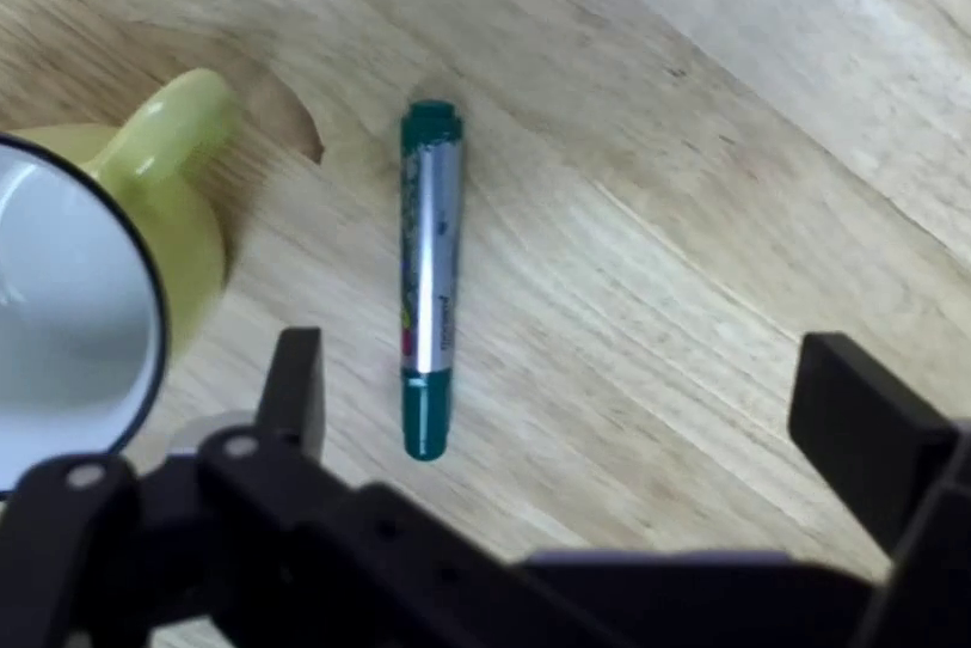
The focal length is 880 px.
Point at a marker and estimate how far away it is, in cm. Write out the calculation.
Position in the image: (434, 126)
Endpoints: (431, 101), (431, 459)
Apparent size = 459 - 101 = 358 px
Physical size: about 11.9 cm
Distance = focal length * physical size / apparent size = 880 * 11.9 / 358 = 29.3 cm
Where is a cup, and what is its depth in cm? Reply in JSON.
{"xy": [4, 269], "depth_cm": 29.0}
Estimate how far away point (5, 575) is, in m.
0.091
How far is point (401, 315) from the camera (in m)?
0.287
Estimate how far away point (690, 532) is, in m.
0.312
